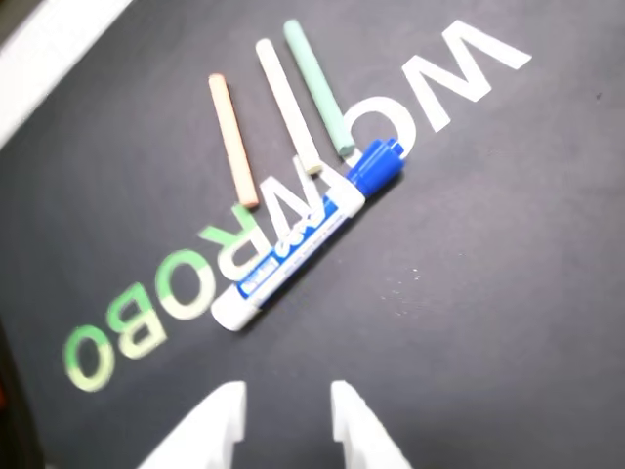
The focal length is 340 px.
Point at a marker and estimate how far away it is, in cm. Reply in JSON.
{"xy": [241, 300], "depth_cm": 16.2}
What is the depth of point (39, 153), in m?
0.241
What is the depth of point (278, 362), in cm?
17.3
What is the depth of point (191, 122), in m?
0.204
